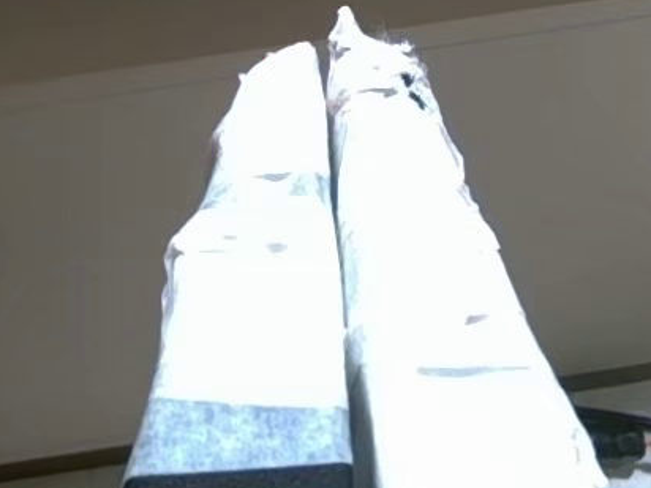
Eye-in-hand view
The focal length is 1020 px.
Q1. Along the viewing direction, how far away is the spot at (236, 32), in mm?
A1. It's roughly 434 mm from the lens.

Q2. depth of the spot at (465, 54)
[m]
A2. I'd estimate 0.454 m.

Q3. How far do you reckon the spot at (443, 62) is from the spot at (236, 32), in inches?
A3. 3.7 in

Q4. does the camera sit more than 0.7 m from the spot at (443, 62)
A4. No.

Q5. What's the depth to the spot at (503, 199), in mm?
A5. 545 mm from the camera.

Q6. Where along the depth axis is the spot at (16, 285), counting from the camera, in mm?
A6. The depth is 528 mm.

